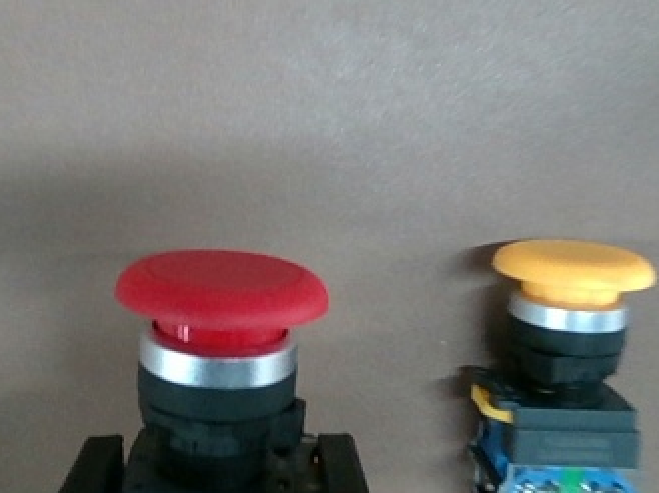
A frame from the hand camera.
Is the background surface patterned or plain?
It is plain, with a slight grainy texture.
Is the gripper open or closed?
The gripper looks open, with its two dark fingers apart.
Depth estimate for the point at <570, 394>, please. Use cm.
20.2 cm
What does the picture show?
Two mushroom-head push buttons, one red and one yellow-orange, are on a plain grey-brown surface, with dark gripper fingers at the bottom edge.
